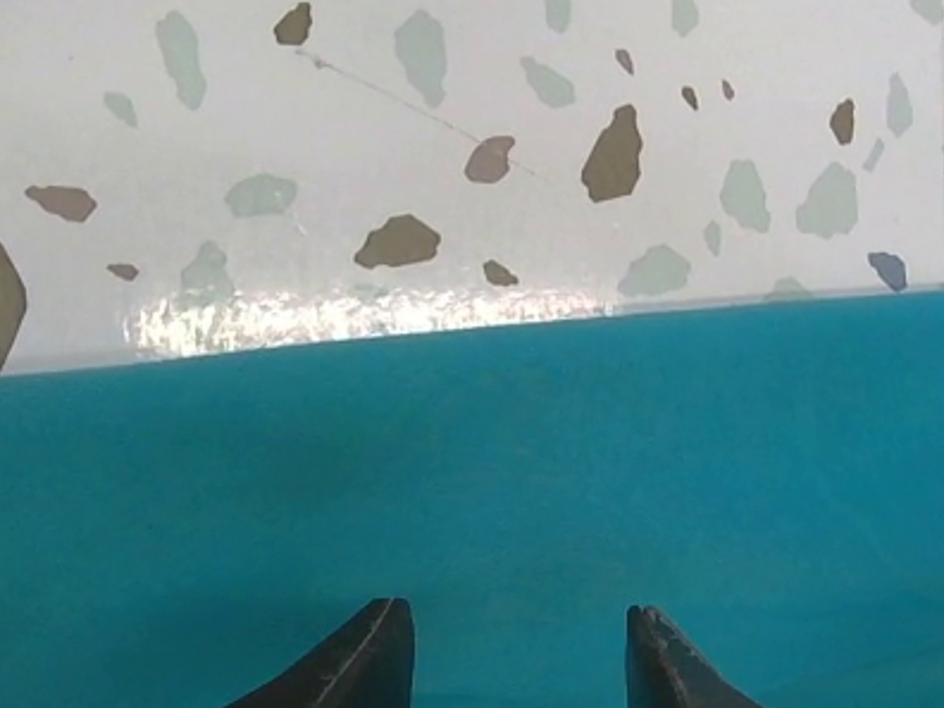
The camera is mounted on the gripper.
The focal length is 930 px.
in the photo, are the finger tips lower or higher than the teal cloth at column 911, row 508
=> lower
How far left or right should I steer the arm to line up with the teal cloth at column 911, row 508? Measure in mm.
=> right by 107mm
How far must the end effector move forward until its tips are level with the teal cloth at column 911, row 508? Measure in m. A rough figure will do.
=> around 0.09m
